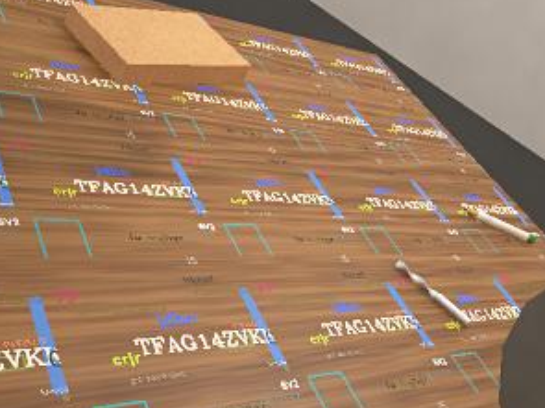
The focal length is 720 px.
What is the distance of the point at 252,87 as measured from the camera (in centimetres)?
83.4

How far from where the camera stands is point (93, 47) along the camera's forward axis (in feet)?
2.370

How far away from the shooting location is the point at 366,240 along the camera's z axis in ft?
2.249

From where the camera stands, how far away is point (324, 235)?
66.0 cm

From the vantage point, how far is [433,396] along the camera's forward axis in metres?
0.555
